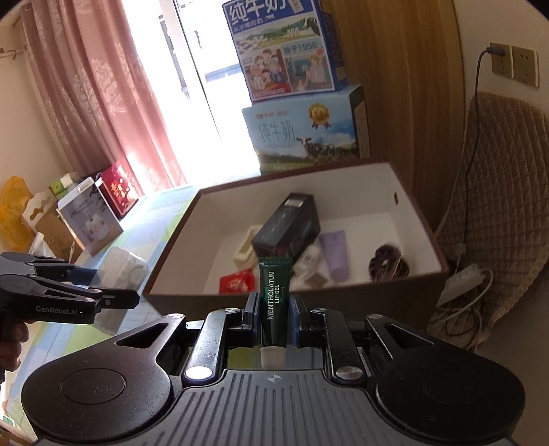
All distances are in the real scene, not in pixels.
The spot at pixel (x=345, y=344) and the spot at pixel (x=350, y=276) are 32.2 cm apart.
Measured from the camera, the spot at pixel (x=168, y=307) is 29.7 cm away.
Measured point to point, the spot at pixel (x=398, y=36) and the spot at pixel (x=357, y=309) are 68.6 cm apart.
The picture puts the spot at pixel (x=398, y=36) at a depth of 45.9 cm.
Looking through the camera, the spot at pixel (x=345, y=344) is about 7.0 cm away.
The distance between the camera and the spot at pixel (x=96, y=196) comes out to 60.0 cm.
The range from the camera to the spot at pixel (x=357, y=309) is 24.7 cm.
